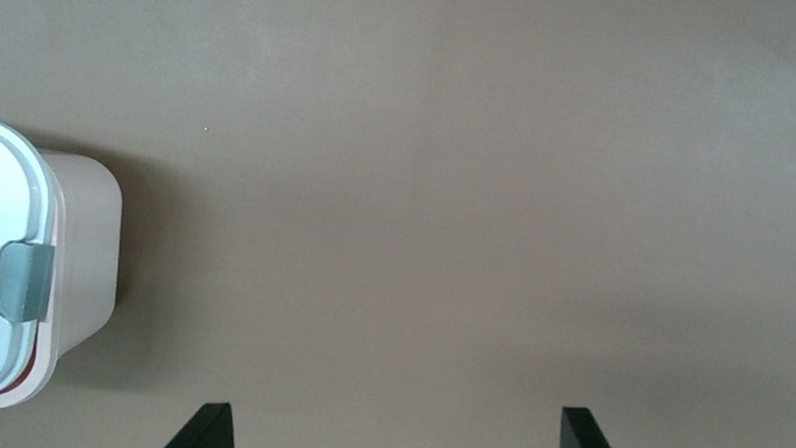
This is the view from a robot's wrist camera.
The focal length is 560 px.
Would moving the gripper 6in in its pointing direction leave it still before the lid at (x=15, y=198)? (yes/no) Yes.
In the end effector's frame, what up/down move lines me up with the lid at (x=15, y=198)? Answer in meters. Up by 0.044m.
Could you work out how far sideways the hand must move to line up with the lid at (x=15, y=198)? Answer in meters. Left by 0.324m.
